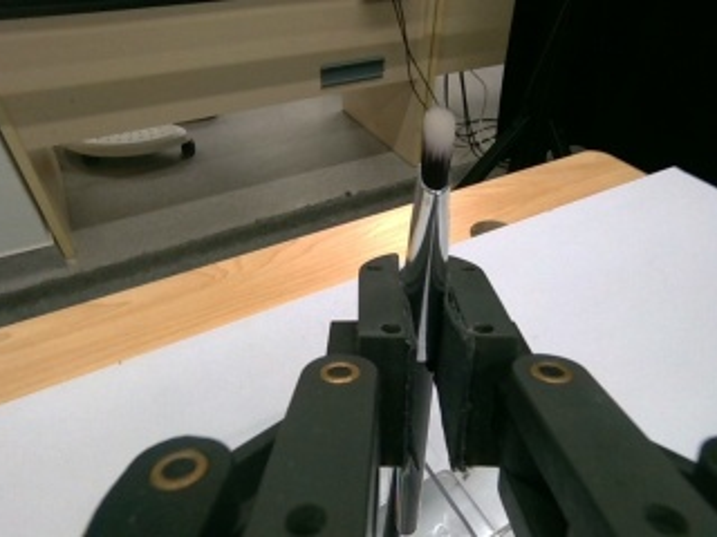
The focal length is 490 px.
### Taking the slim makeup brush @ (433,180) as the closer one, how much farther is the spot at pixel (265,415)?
0.21 m

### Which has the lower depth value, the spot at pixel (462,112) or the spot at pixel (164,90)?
the spot at pixel (164,90)

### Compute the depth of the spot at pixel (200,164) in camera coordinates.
1.71 m

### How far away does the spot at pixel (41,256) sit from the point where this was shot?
1.28 m

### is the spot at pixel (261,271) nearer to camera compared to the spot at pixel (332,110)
yes

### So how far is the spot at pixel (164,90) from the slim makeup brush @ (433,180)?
1.30 m

